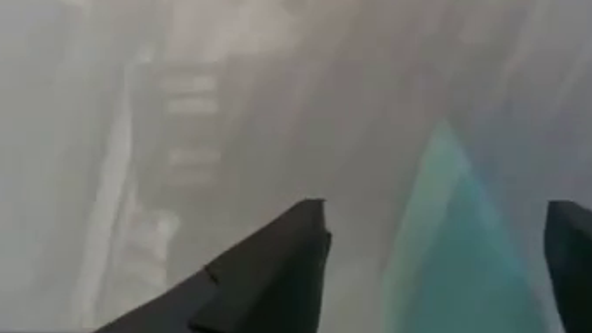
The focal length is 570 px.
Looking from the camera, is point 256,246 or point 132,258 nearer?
point 256,246

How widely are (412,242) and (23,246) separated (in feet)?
0.285

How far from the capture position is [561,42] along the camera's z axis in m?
0.113

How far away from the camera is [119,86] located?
0.123m

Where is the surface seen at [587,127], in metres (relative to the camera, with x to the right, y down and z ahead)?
(0.064, -0.009, 0.118)

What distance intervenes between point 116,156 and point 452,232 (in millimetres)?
76

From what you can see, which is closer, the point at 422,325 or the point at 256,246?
the point at 256,246

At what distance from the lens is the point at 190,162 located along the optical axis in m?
0.127

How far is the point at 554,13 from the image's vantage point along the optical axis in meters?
0.111

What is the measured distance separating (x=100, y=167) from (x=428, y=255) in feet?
0.245

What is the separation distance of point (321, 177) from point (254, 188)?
0.015m

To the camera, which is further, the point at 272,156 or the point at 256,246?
the point at 272,156

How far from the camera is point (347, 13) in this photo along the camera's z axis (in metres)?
0.115

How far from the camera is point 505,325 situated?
13.3 cm

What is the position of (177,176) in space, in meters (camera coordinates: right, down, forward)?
(-0.025, 0.002, 0.128)

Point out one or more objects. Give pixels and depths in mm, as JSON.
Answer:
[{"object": "light-blue wedge-shaped block", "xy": [465, 291], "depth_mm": 131}]

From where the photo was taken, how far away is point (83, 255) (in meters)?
0.135

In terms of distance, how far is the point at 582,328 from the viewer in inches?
3.36
